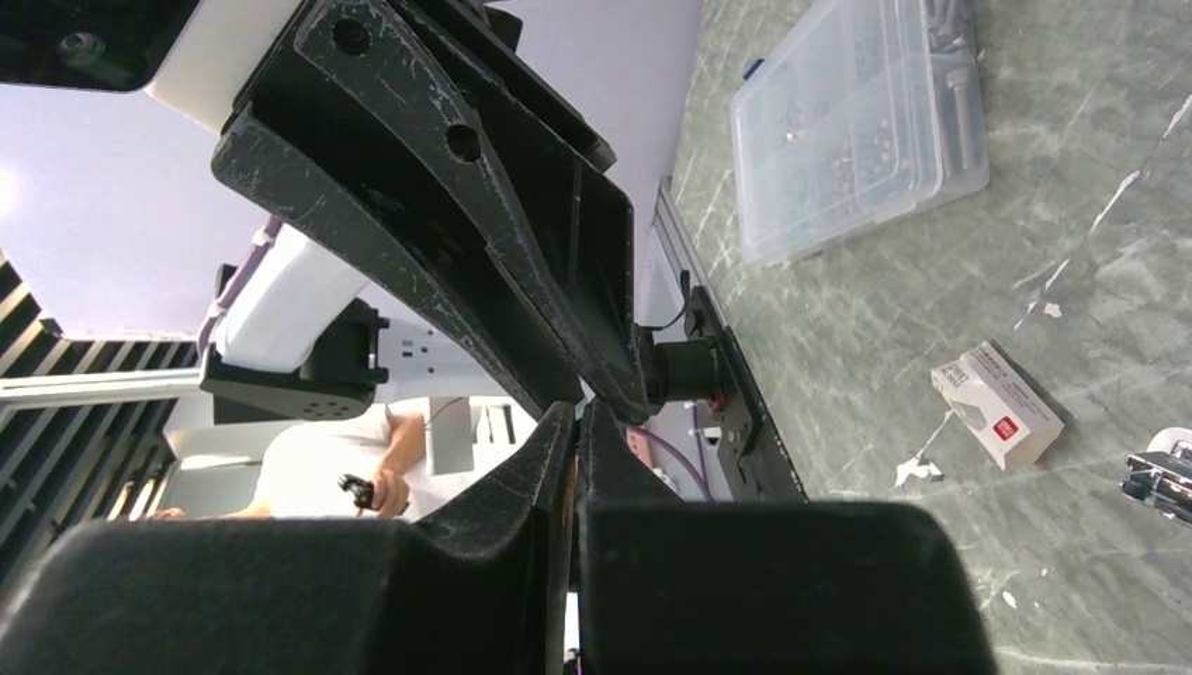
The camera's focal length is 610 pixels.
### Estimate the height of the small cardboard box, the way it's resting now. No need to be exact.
1in.

